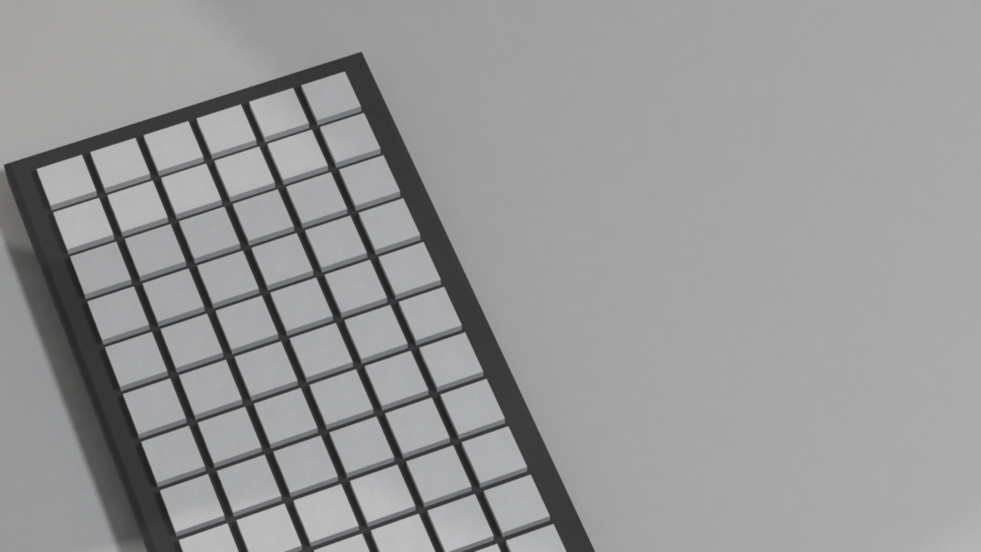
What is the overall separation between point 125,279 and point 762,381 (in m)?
0.213

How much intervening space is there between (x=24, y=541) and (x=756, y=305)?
0.832 ft

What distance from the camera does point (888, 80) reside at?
105.6cm

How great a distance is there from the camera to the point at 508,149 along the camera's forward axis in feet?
3.412

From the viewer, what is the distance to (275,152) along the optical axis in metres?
1.019

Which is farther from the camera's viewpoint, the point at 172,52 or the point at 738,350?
the point at 172,52

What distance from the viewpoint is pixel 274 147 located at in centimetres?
102.0

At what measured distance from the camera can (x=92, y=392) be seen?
3.191 feet

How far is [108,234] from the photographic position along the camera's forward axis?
1.001 m

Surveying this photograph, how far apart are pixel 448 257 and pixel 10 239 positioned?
0.151m

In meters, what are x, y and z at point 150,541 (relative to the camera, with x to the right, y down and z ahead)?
(-0.107, 0.084, 0.943)

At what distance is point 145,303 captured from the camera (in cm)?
98.9

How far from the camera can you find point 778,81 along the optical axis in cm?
105.6

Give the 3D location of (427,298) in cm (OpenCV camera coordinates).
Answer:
(-2.1, 0.7, 98.7)

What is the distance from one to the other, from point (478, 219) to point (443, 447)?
0.324 feet

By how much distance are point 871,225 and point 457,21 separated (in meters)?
0.166

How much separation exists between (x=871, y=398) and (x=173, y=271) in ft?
0.769

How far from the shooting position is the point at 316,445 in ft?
3.140

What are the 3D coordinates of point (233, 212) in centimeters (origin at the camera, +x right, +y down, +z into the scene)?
(-8.6, -2.1, 100.9)

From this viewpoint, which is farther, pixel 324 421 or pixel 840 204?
pixel 840 204
